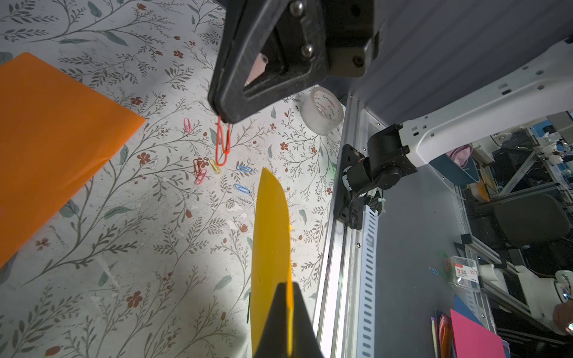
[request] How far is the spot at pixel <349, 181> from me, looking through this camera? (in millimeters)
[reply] about 437 millimeters
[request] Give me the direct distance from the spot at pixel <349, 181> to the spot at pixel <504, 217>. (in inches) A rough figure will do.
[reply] about 107 inches
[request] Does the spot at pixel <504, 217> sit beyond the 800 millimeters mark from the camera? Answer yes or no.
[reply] yes
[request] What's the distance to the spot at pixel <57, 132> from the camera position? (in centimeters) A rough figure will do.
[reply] about 24 centimeters
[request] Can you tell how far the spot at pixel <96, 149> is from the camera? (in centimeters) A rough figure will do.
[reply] about 25 centimeters
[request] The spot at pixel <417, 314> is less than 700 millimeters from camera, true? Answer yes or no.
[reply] yes
